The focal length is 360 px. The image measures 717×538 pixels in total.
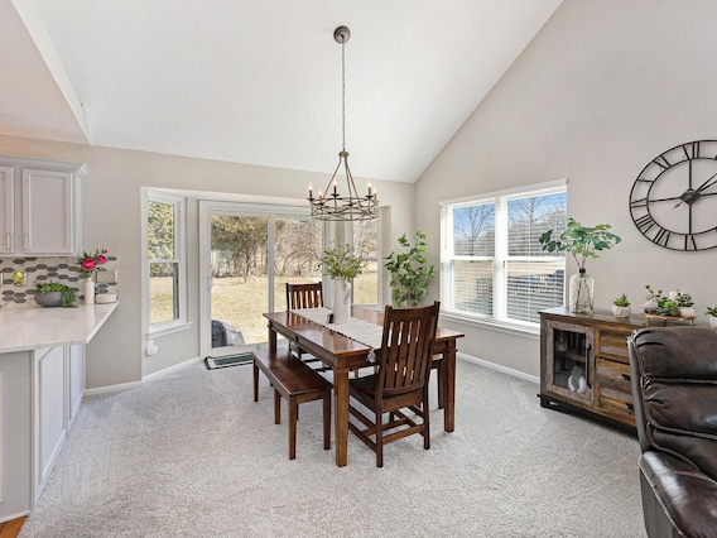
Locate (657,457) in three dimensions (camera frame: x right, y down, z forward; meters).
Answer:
(1.14, 0.72, 1.34)

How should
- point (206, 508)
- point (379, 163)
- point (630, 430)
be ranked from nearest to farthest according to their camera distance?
point (206, 508)
point (630, 430)
point (379, 163)

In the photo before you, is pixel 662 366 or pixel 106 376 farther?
pixel 106 376

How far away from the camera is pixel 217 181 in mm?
4249

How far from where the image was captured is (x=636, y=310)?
3.02 m

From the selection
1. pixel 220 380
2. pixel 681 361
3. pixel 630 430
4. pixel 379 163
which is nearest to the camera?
pixel 681 361

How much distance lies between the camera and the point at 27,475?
6.65 feet

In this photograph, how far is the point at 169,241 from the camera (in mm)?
4569

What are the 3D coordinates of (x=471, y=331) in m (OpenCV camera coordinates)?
(1.47, 0.81, 4.66)

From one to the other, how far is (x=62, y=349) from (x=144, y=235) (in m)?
1.55

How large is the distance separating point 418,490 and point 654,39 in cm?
388

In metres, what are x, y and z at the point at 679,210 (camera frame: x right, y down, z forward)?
(2.55, -0.47, 2.78)

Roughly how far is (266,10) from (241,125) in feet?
3.99

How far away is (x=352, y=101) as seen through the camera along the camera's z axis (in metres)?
3.96

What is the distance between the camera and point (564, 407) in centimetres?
312

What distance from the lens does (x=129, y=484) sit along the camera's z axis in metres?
2.26

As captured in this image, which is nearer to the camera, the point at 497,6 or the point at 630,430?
the point at 630,430

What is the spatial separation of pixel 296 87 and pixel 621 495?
4.12m

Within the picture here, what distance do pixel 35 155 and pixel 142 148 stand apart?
32.9 inches

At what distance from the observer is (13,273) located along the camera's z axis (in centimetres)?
339

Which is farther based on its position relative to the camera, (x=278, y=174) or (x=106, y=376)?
(x=278, y=174)

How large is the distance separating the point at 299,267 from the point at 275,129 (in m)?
2.08

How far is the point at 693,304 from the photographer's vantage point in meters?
2.67
